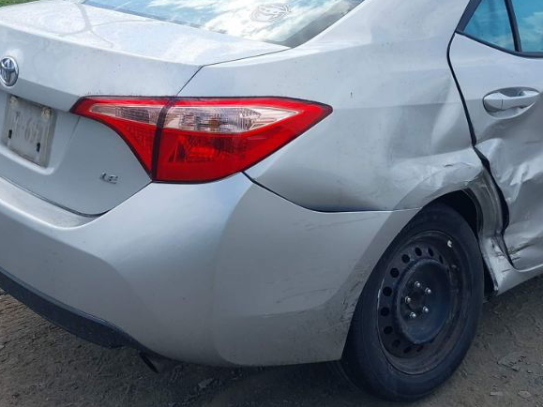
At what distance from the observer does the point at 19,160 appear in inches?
111

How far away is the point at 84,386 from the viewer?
319 centimetres

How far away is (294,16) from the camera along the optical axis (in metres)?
2.82

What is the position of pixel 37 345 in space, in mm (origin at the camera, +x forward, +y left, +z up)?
(3448, 909, -556)

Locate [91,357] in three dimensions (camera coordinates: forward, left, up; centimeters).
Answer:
(338, 69, -59)

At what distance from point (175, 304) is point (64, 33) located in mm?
977

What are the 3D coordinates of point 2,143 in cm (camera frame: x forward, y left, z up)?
(291, 88, 20)

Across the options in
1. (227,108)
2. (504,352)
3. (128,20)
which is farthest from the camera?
(504,352)

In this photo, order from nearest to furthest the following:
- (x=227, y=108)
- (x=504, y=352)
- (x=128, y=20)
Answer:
(x=227, y=108)
(x=128, y=20)
(x=504, y=352)

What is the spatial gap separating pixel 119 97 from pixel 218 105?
294 mm

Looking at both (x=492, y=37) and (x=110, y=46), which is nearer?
(x=110, y=46)

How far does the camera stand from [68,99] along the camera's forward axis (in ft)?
8.39

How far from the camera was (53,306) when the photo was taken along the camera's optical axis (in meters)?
2.65

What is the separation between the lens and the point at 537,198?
3.31m

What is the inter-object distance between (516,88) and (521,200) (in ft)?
1.42

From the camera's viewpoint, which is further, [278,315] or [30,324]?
[30,324]

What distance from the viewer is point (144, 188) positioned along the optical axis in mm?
2426

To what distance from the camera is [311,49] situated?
8.53ft

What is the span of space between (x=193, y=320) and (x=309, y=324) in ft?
1.24

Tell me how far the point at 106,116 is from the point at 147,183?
23 centimetres

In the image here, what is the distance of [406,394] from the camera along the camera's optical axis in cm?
302

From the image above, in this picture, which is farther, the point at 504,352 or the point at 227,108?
the point at 504,352

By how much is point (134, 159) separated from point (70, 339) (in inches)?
52.0
